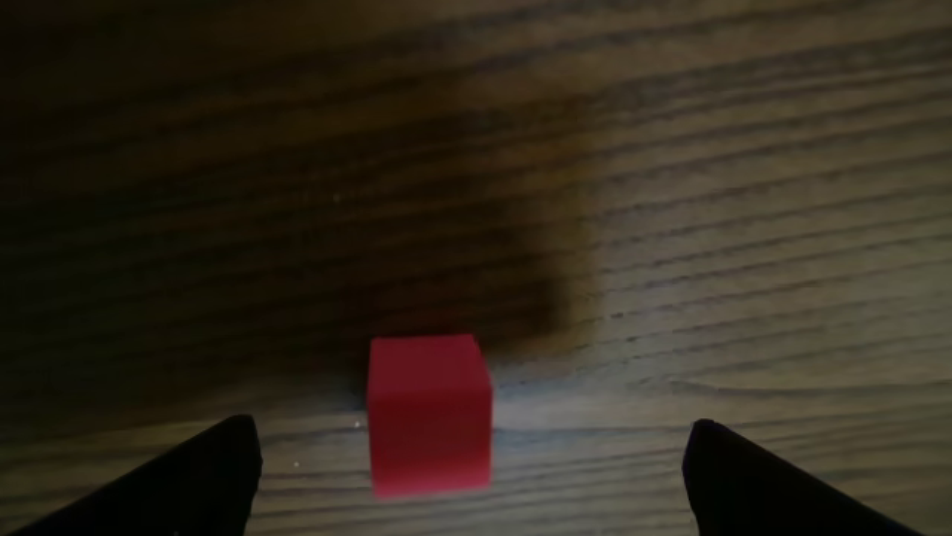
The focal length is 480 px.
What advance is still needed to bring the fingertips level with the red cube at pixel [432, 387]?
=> Estimated 0.6 cm.
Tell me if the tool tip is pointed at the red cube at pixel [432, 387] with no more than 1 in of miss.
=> Yes.
